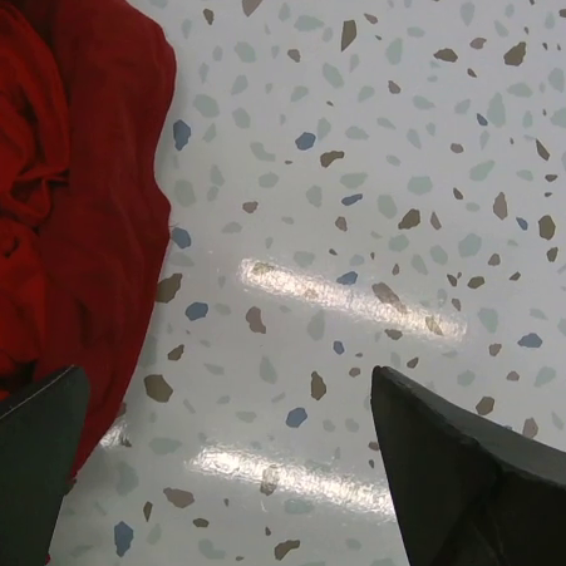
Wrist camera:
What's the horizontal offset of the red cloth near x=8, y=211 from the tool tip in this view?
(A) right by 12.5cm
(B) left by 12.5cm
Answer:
B
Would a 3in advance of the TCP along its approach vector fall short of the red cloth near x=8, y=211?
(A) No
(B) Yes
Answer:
B
